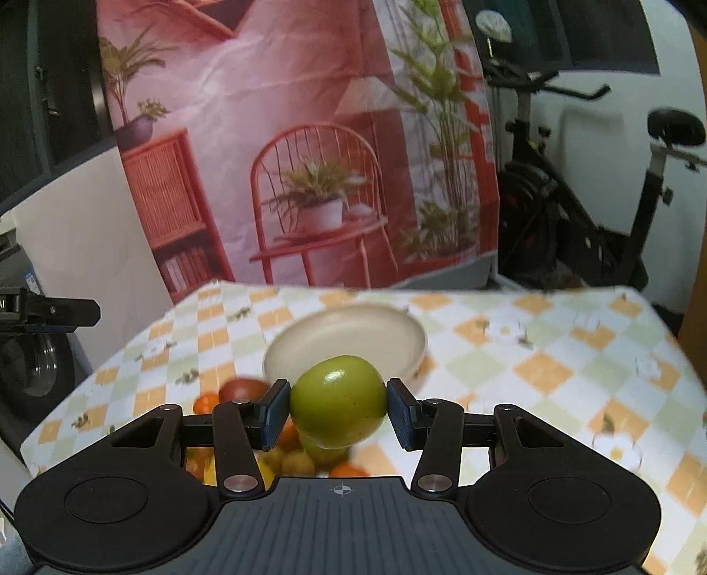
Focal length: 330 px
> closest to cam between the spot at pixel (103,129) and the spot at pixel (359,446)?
the spot at pixel (359,446)
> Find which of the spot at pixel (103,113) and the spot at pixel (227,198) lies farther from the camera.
the spot at pixel (103,113)
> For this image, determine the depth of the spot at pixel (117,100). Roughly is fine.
about 0.63 m
